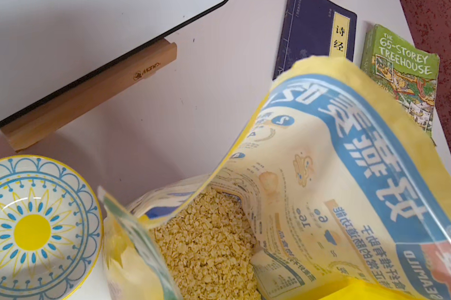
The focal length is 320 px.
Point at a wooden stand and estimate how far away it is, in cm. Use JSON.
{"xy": [37, 124], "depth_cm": 27.6}
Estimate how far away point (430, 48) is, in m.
0.664
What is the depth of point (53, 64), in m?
0.273
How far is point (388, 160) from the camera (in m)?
0.145
